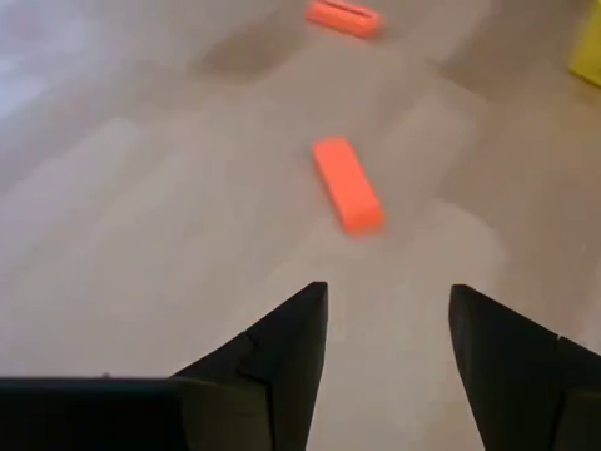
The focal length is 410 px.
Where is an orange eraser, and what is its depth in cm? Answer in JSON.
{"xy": [354, 201], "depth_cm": 21.5}
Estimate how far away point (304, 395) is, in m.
0.079
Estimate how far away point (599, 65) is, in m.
0.289
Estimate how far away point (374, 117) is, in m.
0.265
